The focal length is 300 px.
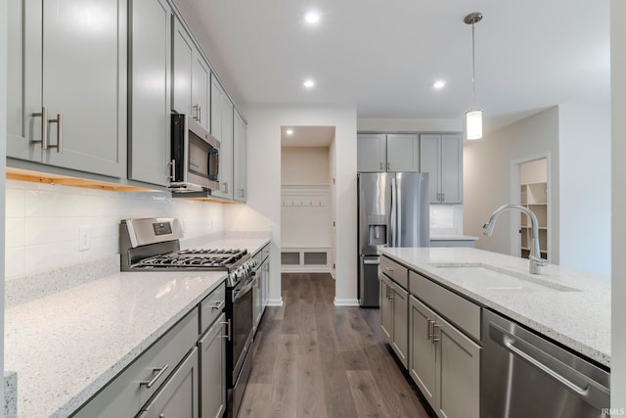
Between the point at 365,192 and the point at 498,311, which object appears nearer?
the point at 498,311

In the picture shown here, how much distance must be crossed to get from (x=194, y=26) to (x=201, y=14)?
7.1 inches

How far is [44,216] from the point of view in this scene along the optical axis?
1242 millimetres

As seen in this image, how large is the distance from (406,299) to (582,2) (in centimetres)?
244

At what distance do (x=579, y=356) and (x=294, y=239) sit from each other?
211 inches

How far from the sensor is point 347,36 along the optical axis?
251cm

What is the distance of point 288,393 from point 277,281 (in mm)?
1984

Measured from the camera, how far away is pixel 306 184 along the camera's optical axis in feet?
19.7

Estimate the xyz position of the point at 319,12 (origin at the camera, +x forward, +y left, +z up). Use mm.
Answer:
(2207, -47, 1458)

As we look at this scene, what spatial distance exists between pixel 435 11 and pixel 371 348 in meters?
2.81

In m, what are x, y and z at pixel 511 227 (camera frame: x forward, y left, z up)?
(5.17, -3.44, -0.32)

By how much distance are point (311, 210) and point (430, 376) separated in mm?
4507

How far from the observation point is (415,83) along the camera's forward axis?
3.43 m

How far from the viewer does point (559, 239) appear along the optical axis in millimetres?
4090

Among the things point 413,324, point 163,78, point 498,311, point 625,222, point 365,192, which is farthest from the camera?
point 365,192

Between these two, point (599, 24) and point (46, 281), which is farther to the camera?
point (599, 24)

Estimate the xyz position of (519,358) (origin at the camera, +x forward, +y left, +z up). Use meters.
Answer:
(1.04, -0.72, -0.52)

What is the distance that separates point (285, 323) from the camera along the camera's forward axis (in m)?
3.31

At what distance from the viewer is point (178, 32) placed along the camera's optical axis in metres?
1.76

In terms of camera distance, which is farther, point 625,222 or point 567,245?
point 567,245

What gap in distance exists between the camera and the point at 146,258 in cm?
191

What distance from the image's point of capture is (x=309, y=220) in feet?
19.9

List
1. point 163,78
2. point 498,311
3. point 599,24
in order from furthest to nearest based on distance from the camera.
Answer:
point 599,24 > point 163,78 > point 498,311
